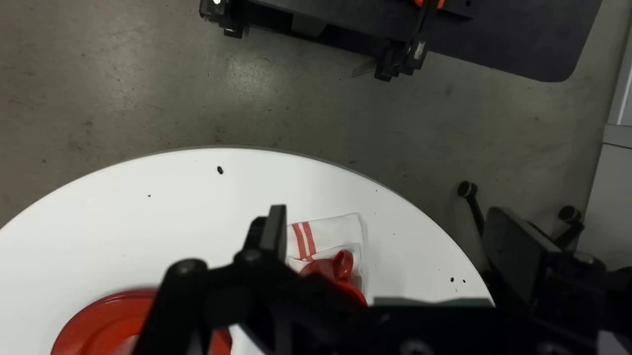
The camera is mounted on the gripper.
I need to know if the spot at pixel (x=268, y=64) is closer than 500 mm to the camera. nope
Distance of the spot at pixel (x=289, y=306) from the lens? Looks like 92 mm.
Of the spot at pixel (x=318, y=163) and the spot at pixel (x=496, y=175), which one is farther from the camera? Looks like the spot at pixel (x=496, y=175).
